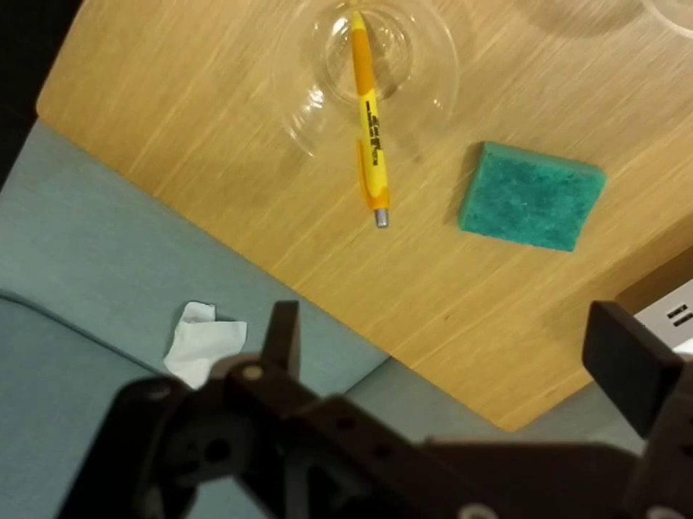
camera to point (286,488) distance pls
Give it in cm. 9.8
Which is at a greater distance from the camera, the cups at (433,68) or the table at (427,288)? table
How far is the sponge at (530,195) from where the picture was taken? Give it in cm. 35.7
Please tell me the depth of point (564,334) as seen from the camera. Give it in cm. 43.5
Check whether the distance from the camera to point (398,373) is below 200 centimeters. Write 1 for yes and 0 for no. 1
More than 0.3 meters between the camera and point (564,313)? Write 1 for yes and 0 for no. 1
